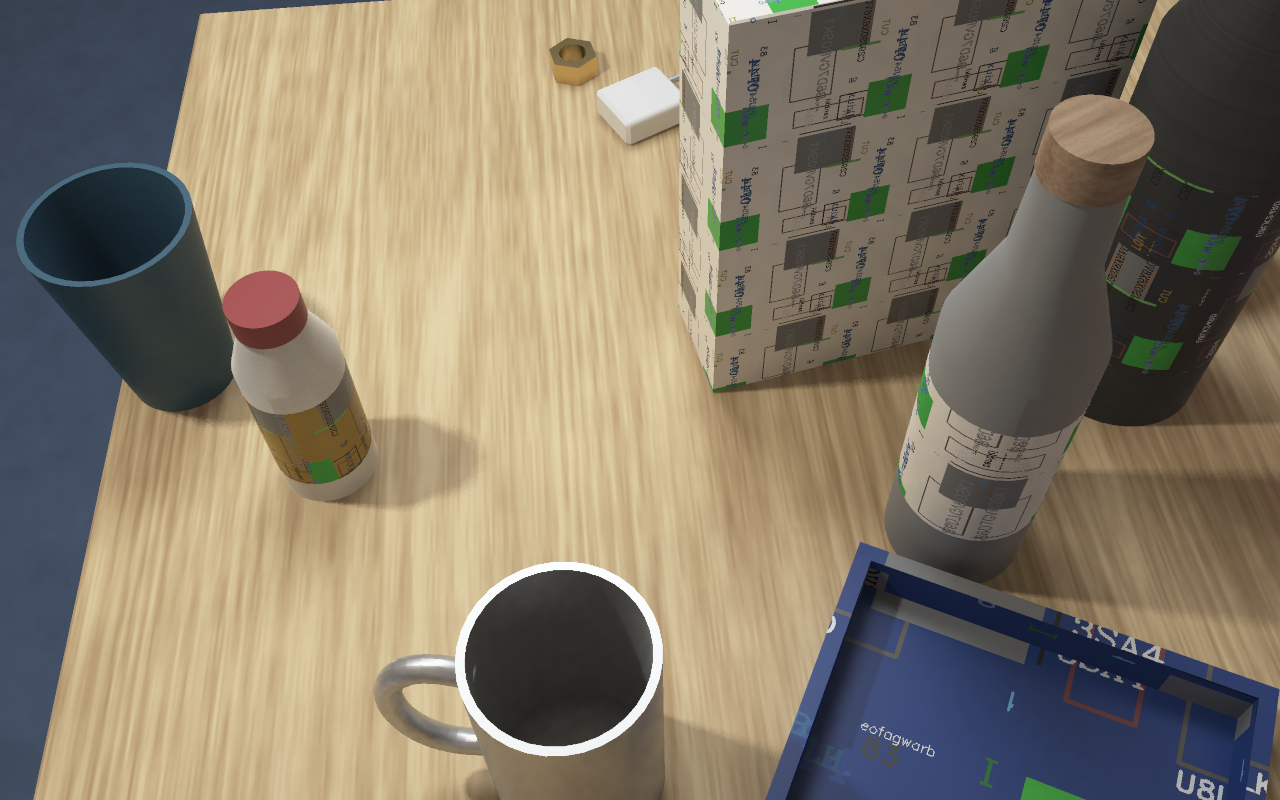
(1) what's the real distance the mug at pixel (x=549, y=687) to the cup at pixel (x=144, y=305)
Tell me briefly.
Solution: Going straight from the mug at pixel (x=549, y=687) to the cup at pixel (x=144, y=305) covers 23.7 centimetres.
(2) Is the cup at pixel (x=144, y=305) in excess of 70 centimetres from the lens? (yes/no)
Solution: No.
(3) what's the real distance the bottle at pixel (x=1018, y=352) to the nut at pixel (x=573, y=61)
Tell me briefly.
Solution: Going straight from the bottle at pixel (x=1018, y=352) to the nut at pixel (x=573, y=61) covers 41.7 centimetres.
